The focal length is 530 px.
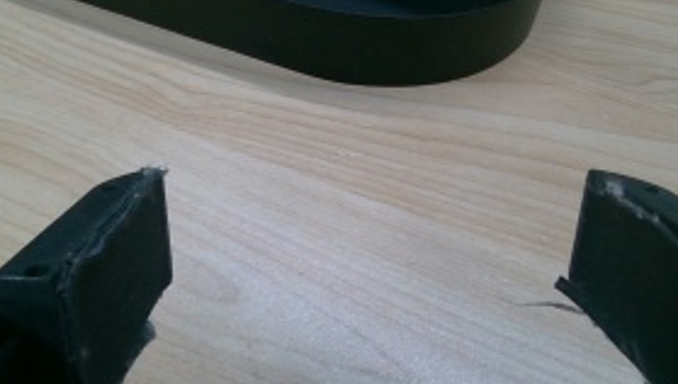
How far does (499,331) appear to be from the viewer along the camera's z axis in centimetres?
14.0

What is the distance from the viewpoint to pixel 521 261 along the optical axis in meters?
0.15

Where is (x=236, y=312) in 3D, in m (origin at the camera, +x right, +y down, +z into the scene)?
(-0.027, 0.032, 0.139)

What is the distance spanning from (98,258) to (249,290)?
75 mm

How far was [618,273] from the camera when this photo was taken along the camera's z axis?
8.4cm

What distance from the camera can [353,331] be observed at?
5.39 inches

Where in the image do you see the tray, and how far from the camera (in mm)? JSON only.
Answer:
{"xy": [300, 23], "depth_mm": 187}

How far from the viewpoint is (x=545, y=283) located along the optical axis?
0.15 m

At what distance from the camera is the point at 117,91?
0.19 metres

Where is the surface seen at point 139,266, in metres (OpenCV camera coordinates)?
(-0.031, 0.012, 0.083)

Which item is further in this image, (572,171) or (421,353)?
(572,171)

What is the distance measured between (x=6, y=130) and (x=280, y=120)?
0.308ft

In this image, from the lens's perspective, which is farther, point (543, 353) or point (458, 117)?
point (458, 117)

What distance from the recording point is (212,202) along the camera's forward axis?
0.16m

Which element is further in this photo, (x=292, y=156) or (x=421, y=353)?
(x=292, y=156)

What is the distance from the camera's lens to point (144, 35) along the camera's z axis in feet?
0.71

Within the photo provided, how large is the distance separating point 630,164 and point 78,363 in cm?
18.0

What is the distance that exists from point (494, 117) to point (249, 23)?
0.321 feet
